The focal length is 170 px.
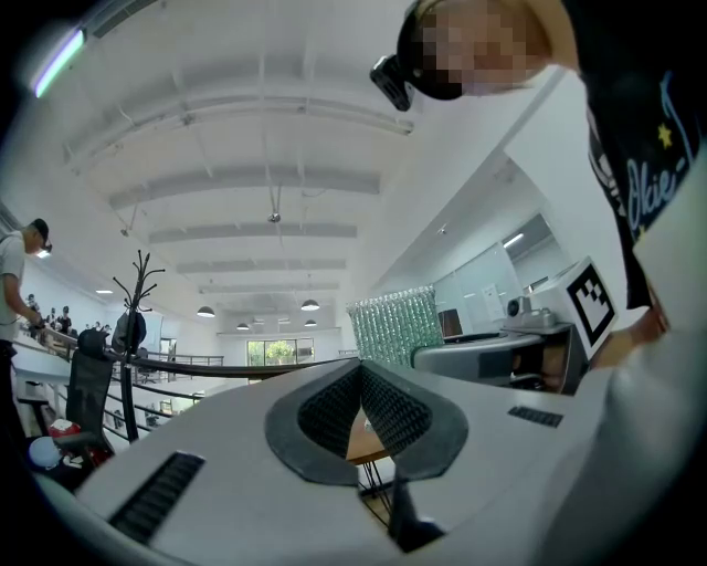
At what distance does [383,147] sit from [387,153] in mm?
119

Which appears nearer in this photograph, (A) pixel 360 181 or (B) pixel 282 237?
(A) pixel 360 181

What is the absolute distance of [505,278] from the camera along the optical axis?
2614 mm

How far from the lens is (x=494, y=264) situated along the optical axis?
281.3cm

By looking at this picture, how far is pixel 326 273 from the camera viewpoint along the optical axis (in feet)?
17.78

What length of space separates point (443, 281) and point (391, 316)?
451.0cm

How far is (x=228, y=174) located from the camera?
2.04m

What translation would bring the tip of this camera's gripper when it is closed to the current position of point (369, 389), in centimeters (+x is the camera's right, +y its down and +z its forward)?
(-0.2, 1.5, -1.4)

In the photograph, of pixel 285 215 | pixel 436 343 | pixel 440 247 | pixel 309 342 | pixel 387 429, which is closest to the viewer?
pixel 387 429

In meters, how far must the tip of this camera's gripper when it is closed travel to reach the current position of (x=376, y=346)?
0.03

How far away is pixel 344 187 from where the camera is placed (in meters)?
2.70

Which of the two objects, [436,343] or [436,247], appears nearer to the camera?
[436,343]

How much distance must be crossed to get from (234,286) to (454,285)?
21.978ft

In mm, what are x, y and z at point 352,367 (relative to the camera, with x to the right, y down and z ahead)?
(-4, 53, 99)

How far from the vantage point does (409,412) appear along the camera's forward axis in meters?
0.06

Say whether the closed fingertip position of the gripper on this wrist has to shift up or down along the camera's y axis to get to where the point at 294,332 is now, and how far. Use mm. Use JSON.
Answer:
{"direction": "down", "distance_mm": 1782}

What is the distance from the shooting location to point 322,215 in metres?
3.41

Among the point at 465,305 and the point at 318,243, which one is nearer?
the point at 465,305

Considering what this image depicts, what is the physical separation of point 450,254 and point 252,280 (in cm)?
580.3

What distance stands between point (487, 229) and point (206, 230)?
5.96m

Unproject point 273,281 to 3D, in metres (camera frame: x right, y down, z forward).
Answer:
(-2.904, -0.043, 5.328)

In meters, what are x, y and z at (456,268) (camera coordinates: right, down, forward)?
(2.278, -0.340, 3.612)

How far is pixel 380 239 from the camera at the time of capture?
3234 millimetres

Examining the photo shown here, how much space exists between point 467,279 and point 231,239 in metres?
5.56

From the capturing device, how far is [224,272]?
4.11 metres

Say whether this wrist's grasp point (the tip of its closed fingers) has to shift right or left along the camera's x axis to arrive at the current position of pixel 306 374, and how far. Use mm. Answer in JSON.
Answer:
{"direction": "left", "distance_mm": 38}

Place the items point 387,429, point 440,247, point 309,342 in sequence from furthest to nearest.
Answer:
1. point 309,342
2. point 440,247
3. point 387,429
